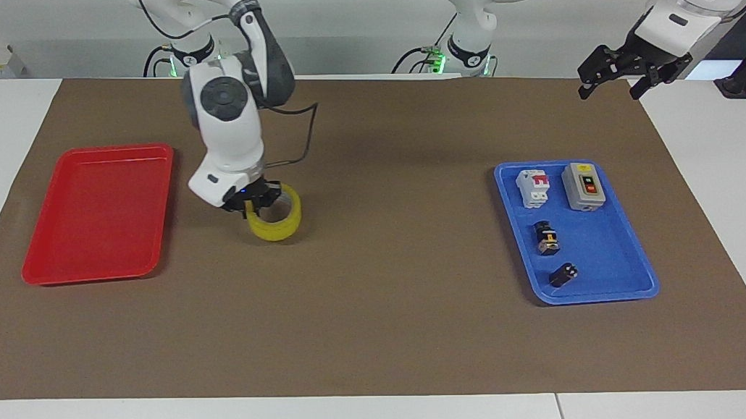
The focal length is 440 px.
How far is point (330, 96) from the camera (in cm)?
120.8
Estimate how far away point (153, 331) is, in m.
0.838
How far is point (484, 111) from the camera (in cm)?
117.3
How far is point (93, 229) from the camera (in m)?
0.957
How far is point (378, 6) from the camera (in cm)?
179.5
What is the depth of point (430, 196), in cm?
102.7
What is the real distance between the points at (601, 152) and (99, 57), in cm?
193.3
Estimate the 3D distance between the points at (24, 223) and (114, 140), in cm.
26.5
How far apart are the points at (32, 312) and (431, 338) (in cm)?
76.5
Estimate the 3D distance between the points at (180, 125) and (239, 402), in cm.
66.9
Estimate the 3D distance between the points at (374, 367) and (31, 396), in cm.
60.2
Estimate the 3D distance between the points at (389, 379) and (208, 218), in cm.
49.6
